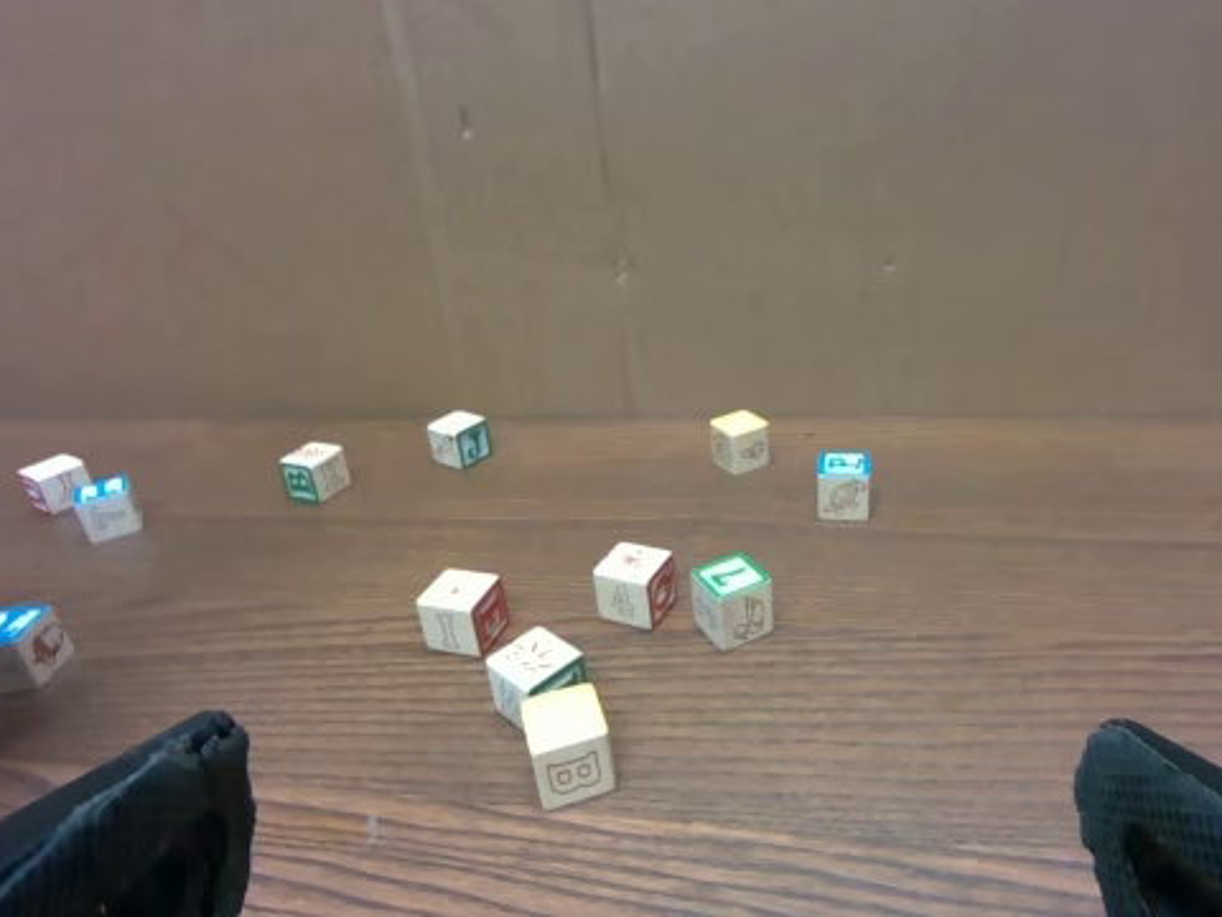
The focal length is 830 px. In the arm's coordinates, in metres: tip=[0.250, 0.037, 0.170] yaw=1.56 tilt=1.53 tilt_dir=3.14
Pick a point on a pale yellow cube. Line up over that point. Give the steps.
Pale yellow cube: pixel (566, 724)
Where the gripper would land: below the picture
Offset right in the picture ≈ -0.058 m
Offset up in the picture ≈ 0.164 m
Picture right, in the arm's axes = (cos(yaw), sin(yaw)) = (cos(1.56), sin(1.56)) = (0.011, 1.000)
Picture up, in the arm's axes = (-sin(yaw), cos(yaw)) = (-1.000, 0.011)
Move = offset right · picture right + offset up · picture up = -0.058 · (0.011, 1.000) + 0.164 · (-1.000, 0.011) = (-0.165, -0.056) m
New position = tip + move = (0.250, 0.037) + (-0.165, -0.056) = (0.085, -0.019) m
Distance to move = √((-0.165)² + (-0.056)²) = 0.174 m
Lined up before the move (within 0.02 m)? 0.174 ≥ 0.02, so no
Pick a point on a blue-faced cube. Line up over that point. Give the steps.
Blue-faced cube: pixel (16, 648)
Where the gripper would land: below the picture
Offset right in the picture ≈ -0.336 m
Offset up in the picture ≈ 0.236 m
Picture right, in the arm's axes = (cos(yaw), sin(yaw)) = (cos(1.56), sin(1.56)) = (0.011, 1.000)
Picture up, in the arm's axes = (-sin(yaw), cos(yaw)) = (-1.000, 0.011)
Move = offset right · picture right + offset up · picture up = -0.336 · (0.011, 1.000) + 0.236 · (-1.000, 0.011) = (-0.240, -0.333) m
New position = tip + move = (0.250, 0.037) + (-0.240, -0.333) = (0.010, -0.296) m
Distance to move = √((-0.240)² + (-0.333)²) = 0.410 m
Lined up before the move (within 0.02 m)? 0.410 ≥ 0.02, so no
